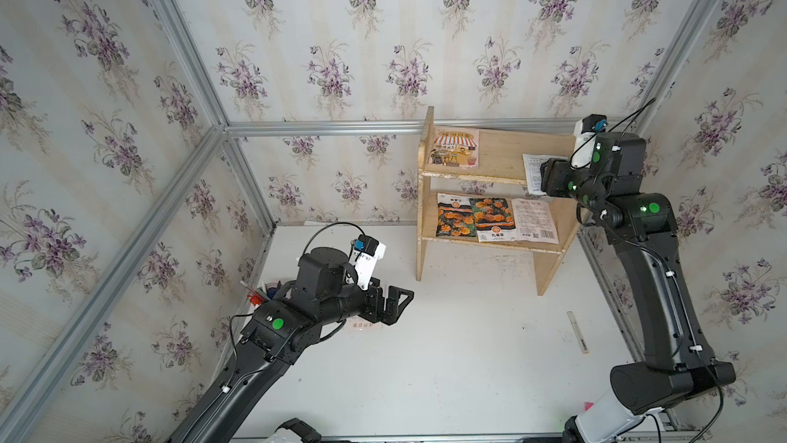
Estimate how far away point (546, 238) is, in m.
0.894
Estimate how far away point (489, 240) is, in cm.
89.4
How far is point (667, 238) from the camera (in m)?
0.449
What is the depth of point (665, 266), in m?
0.437
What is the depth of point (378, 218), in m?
1.254
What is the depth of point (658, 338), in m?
0.440
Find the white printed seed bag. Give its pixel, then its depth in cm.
(534, 222), 93.1 cm
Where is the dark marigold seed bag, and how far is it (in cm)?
(456, 216), 94.2 cm
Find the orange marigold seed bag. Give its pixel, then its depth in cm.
(494, 218), 94.6 cm
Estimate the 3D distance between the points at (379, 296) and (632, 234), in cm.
38.9
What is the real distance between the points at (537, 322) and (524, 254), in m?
0.259
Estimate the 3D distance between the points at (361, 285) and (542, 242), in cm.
54.1
